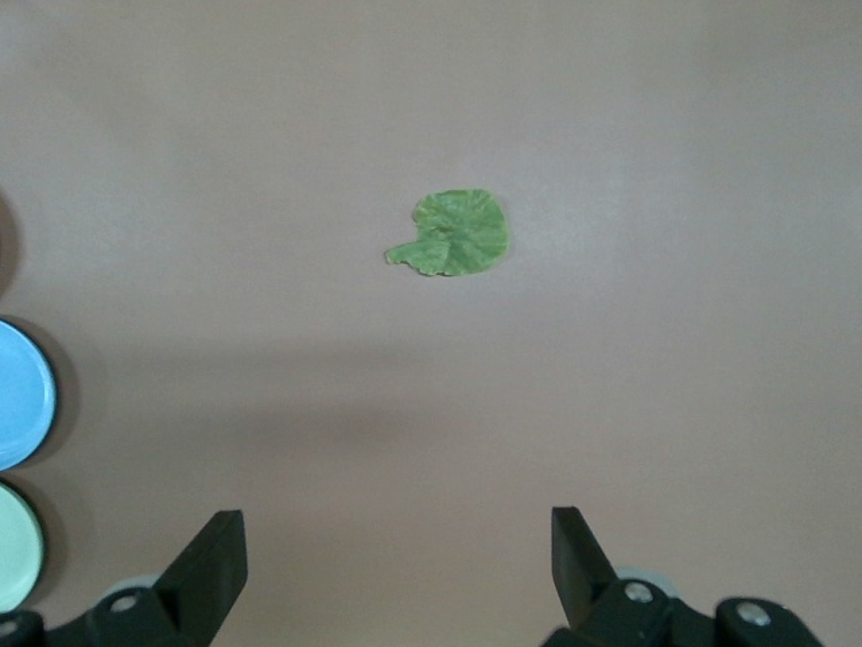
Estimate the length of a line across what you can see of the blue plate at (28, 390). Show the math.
Actual size ≈ 14.8 cm
Opposite edges: (28, 337), (28, 456)
Size in the image = 456 − 337 = 119 px
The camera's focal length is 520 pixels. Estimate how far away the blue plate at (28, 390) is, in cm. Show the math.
Depth = focal length × actual size ÷ size in the image = 520 × 14.8 ÷ 119 = 64.7 cm
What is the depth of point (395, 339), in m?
0.640
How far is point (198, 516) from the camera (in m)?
0.663
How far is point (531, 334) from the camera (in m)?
0.636
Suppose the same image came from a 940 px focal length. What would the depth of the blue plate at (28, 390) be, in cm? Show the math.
Depth = focal length × actual size ÷ size in the image = 940 × 14.8 ÷ 119 = 116.9 cm
